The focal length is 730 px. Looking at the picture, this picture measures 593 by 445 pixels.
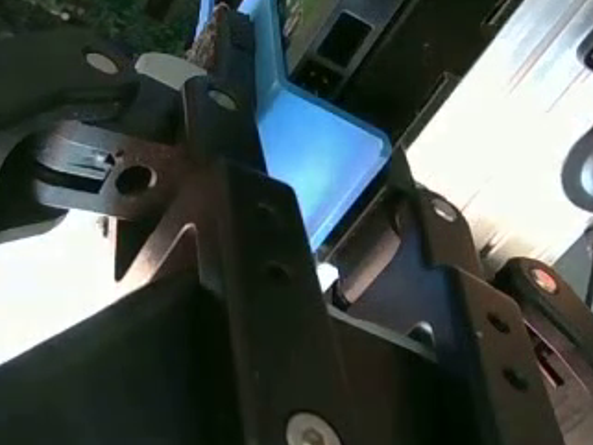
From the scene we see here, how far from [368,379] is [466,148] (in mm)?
479

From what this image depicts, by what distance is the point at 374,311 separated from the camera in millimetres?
123

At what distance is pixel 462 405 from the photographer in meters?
0.087

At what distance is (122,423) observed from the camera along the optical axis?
67 mm

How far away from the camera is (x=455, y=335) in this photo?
0.096 metres

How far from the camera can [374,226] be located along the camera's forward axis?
131 mm

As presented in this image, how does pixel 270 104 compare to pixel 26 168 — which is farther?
pixel 270 104

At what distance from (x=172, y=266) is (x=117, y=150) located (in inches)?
0.80

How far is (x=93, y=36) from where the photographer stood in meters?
0.109

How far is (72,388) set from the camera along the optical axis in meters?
0.067

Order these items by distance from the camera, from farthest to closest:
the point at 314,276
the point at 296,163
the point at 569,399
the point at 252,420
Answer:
1. the point at 296,163
2. the point at 569,399
3. the point at 314,276
4. the point at 252,420

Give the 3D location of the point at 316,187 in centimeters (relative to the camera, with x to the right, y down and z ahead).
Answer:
(0.4, -0.7, 13.6)

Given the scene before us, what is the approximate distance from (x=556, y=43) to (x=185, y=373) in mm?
484

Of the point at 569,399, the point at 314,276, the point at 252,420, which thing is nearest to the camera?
the point at 252,420

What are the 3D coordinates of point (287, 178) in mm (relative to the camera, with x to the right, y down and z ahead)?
(-2, -8, 134)

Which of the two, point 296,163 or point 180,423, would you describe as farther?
point 296,163

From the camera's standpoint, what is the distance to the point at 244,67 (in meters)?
0.135

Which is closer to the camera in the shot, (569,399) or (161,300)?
(161,300)

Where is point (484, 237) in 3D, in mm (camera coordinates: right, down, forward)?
(149, 10, 598)

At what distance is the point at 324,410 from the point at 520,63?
47.8cm

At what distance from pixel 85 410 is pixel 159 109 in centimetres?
5.6

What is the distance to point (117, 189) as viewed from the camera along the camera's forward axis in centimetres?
10.7

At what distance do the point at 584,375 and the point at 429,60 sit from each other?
0.186 ft
